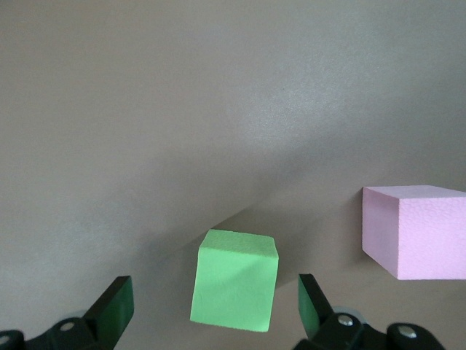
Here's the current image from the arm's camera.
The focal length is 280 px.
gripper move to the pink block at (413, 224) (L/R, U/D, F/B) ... right 14 cm, then up 2 cm, then forward 4 cm
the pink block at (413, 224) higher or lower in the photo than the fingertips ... higher
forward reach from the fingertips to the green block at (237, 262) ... 4 cm
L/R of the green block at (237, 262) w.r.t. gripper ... right
